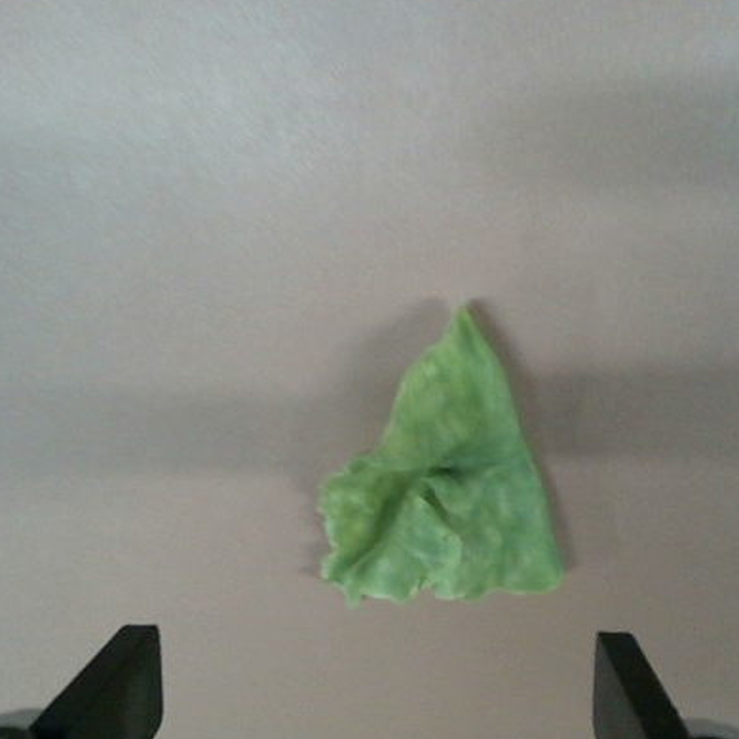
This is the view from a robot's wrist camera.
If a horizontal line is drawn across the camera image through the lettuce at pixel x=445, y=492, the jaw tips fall below it.
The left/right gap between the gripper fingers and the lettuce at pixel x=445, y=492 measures 18 mm to the right.
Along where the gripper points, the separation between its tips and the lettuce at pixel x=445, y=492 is 116 mm.
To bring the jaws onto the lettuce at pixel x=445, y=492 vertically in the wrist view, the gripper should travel 13 mm up.
